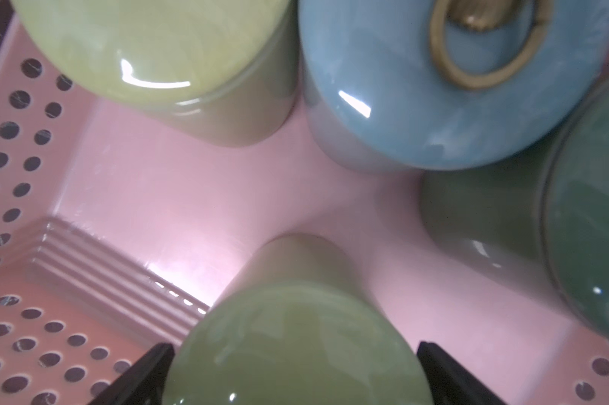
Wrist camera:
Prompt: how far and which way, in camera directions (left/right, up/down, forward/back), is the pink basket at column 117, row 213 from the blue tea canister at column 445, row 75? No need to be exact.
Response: Left by 14 cm, then down by 3 cm, then forward by 10 cm

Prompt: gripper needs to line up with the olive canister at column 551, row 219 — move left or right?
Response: Right

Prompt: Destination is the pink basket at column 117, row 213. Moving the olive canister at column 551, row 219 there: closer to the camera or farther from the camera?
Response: Farther

